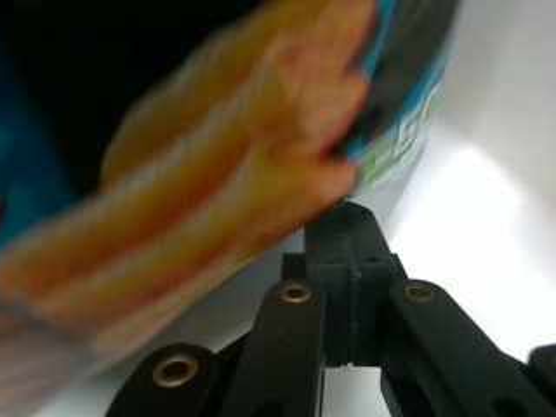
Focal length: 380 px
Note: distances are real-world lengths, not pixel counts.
Q: Distance, the spot at pixel [515, 124] to the spot at pixel [487, 105]? Round it. Spell it out.
A: one centimetre
Q: Give the depth of the spot at pixel [284, 388] relative to the camera. Round it. Spell it out.
A: five centimetres
Q: Compare the depth of the spot at pixel [330, 360] and the spot at pixel [529, 291]. Which is farther?
A: the spot at pixel [529, 291]
Q: Say how far the spot at pixel [520, 86] is from the spot at pixel [284, 388]. Round it. Spell it out.
A: twelve centimetres
Q: Which has the larger distance to the camera, the spot at pixel [520, 86] or the spot at pixel [430, 148]?
A: the spot at pixel [430, 148]
Q: depth of the spot at pixel [515, 124]
Round it. Spell it out.
A: thirteen centimetres
Q: Distance of the spot at pixel [487, 105] from the lens? Round it. Spell it out.
A: thirteen centimetres
Q: Next, the distance between the spot at pixel [529, 291] and the spot at pixel [430, 148]. Round it. Spell it out.
A: six centimetres
